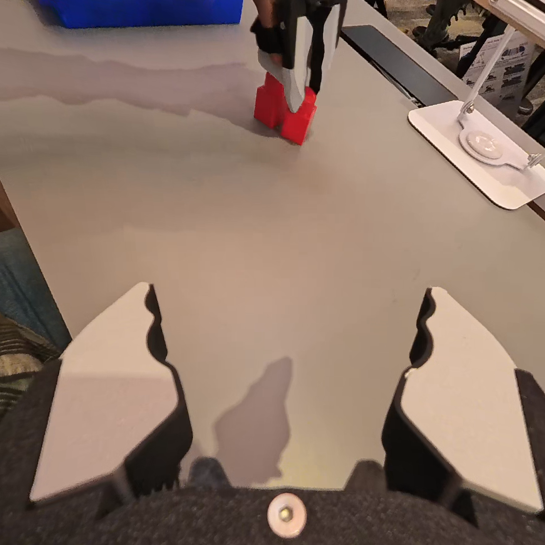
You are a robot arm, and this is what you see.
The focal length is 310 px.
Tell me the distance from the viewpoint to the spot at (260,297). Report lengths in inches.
about 11.5 in
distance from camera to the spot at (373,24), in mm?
about 684 mm
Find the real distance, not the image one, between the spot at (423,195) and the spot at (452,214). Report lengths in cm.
about 4.4 cm
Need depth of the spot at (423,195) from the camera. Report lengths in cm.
about 41.6 cm
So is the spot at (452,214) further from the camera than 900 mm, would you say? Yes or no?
no
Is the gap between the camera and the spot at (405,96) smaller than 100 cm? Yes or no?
yes
